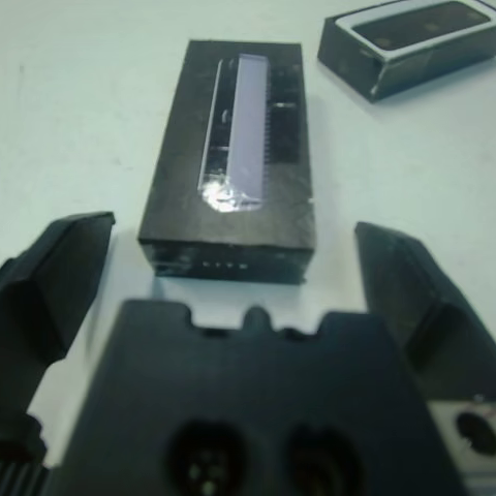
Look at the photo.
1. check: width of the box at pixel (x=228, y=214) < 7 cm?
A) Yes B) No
A)
